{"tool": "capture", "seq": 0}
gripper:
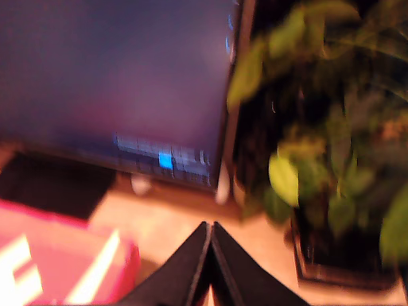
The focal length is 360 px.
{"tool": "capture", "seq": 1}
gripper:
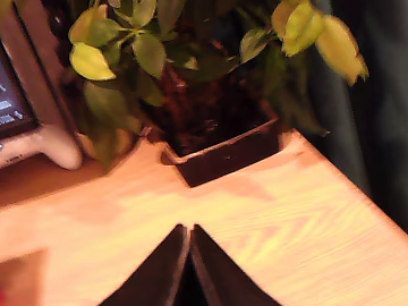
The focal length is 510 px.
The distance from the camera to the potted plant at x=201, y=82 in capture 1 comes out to 21 in.
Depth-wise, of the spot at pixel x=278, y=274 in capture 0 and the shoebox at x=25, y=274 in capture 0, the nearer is the shoebox at x=25, y=274 in capture 0.
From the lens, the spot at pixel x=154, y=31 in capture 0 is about 13 in away.
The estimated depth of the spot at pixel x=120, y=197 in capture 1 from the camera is 23 in.
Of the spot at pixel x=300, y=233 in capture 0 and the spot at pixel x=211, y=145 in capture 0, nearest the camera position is the spot at pixel x=211, y=145 in capture 0.
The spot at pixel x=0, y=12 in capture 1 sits 18 in from the camera.
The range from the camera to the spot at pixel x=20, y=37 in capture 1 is 20 in.
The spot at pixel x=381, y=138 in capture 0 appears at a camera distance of 13 in.
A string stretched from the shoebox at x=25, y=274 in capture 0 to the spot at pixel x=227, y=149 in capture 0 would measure 9 in.
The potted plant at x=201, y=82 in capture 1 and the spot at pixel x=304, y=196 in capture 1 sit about 6 in from each other.
